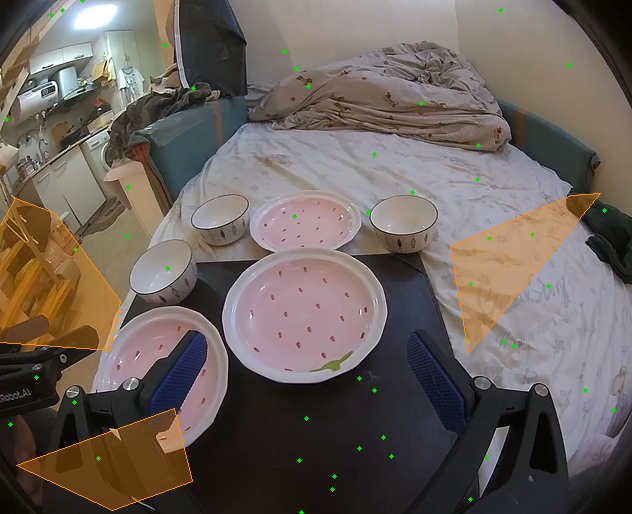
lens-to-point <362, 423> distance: 20.4cm.
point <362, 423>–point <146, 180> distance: 98.1cm.
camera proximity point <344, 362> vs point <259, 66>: Point <344, 362>.
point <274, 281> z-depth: 34.1cm.
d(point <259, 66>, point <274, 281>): 158.7cm.
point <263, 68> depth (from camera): 119.8cm.
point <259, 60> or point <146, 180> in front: Point <146, 180>.
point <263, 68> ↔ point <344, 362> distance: 171.2cm.
